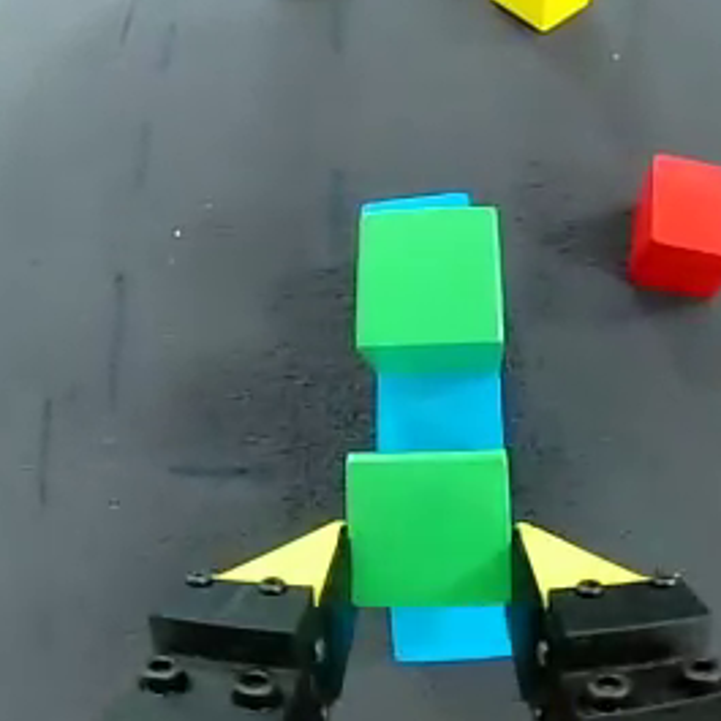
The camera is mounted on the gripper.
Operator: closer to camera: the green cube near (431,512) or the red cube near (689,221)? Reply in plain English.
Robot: Weighing the green cube near (431,512) against the red cube near (689,221) for camera distance, the nearer is the green cube.
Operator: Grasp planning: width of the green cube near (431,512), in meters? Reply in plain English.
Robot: Width-wise, the green cube near (431,512) comes in at 0.029 meters.
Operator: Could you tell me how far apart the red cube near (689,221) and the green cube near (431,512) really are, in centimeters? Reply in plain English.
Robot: The straight-line distance between the red cube near (689,221) and the green cube near (431,512) is 10.6 centimeters.
